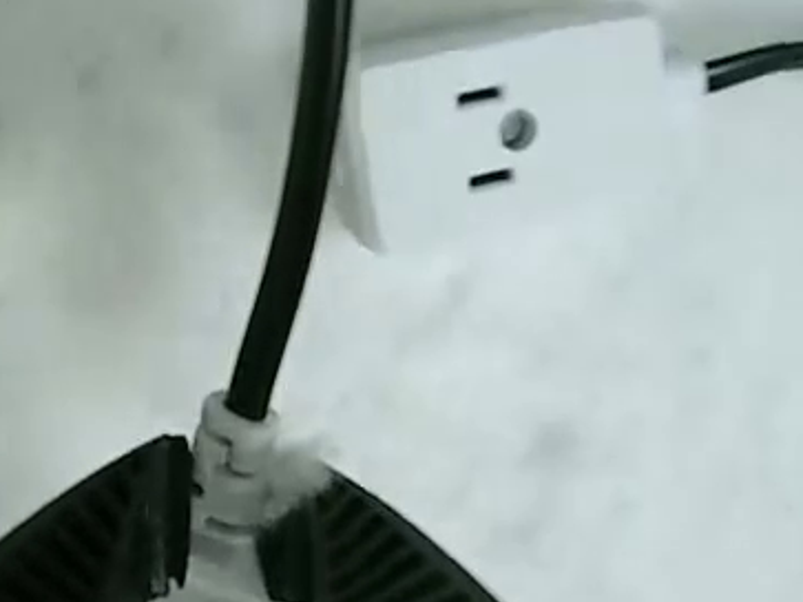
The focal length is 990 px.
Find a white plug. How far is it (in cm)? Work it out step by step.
Position in the image: (472, 129)
Edge pixels: (498, 27), (532, 215)
Span in pixels = √((532 - 498)² + (215 - 27)²) = 191 px
True span ≈ 2.7 cm
Depth = focal length × true span / span in pixels = 990 × 2.7 / 191 = 14.0 cm
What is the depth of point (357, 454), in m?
0.179
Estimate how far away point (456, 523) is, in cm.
18.5
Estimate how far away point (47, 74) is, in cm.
15.5
